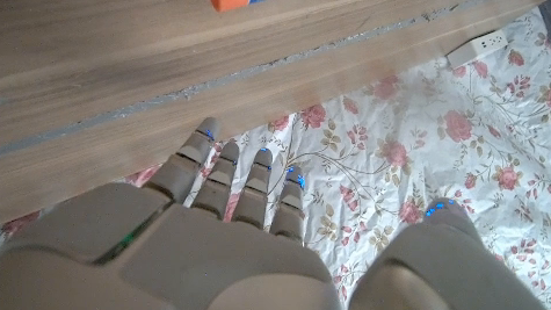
> Of the point at x=517, y=194 and the point at x=542, y=30, which one is farther from the camera?
That would be the point at x=542, y=30.
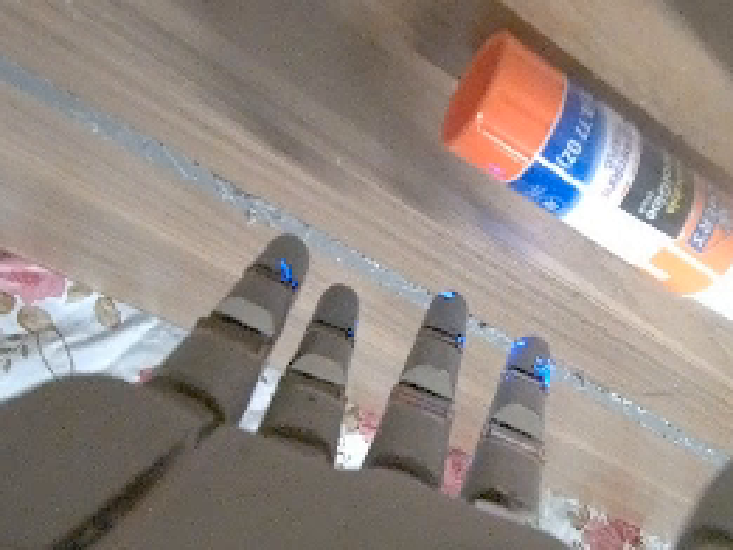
> Of the point at x=470, y=189 and the point at x=186, y=248, which one is farther from the camera?
That would be the point at x=186, y=248.
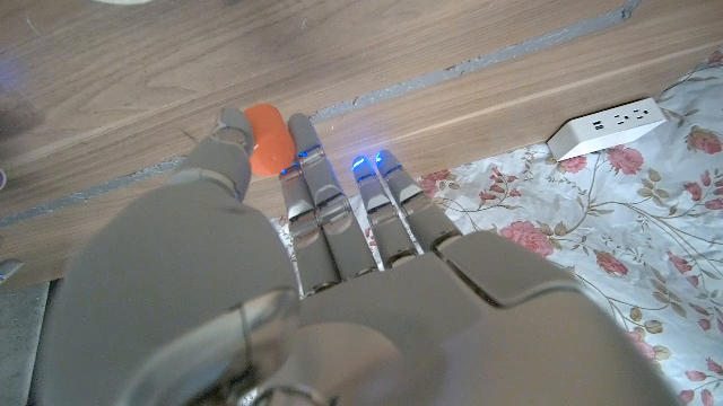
> Of the point at x=490, y=321 and the point at x=183, y=36, which one is farther from the camera?
That would be the point at x=183, y=36.
